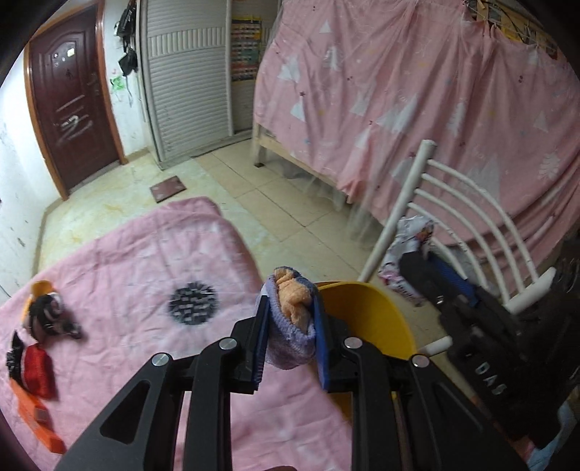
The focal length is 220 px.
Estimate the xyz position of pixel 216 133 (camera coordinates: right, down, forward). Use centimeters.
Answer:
(-71.5, -108.9, 185.3)

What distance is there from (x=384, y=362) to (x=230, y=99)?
7.266 feet

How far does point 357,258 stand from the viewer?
1.225 metres

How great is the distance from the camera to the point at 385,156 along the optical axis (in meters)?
0.923

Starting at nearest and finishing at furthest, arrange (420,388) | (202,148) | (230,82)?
(420,388)
(230,82)
(202,148)

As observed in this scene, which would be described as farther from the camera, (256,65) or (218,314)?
(256,65)

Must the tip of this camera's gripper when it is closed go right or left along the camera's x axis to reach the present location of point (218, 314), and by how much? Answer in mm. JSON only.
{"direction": "left", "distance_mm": 70}

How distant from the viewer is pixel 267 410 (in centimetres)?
14.4

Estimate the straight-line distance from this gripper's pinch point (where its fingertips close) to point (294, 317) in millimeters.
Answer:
25

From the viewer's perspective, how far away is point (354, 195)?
43.50 inches

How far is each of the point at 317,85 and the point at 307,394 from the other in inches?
52.96

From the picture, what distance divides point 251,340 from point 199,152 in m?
2.174

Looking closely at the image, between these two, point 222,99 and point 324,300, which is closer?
point 324,300

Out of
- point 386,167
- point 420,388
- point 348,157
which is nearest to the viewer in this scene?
point 420,388

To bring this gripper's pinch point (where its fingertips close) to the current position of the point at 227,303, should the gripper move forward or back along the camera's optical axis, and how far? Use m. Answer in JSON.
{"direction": "forward", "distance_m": 0.075}

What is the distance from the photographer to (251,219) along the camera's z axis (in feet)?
4.478

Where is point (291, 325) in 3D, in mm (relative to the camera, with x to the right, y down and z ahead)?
(0, 38, 103)

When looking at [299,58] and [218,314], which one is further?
[299,58]

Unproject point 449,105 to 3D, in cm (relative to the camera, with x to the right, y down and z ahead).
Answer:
(68.3, -61.2, 63.2)

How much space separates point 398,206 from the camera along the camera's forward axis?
44.0cm

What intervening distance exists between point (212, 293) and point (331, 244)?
1.111 m

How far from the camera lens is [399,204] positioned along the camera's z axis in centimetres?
43.5

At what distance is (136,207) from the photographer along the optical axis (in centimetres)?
137.7

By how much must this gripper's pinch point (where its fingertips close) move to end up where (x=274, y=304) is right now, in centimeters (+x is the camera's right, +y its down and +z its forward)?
(-0.9, -0.5, -1.9)

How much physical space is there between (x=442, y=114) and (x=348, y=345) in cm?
106.8

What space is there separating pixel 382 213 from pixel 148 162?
215.8 centimetres

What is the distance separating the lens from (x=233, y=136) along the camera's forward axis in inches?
78.36
